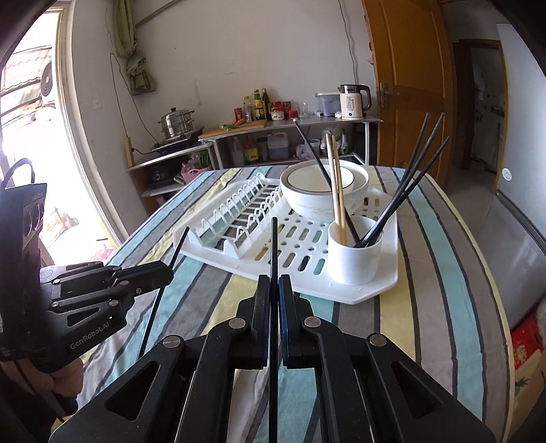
range offset the spot at pixel (172, 183) behind the spot at pixel (334, 323) (millimeters):
1247
real distance the spot at pixel (295, 256) to the spot at pixel (319, 282) (millimeters):
62
the spot at pixel (288, 329) z distance from camera (millimeters):
77
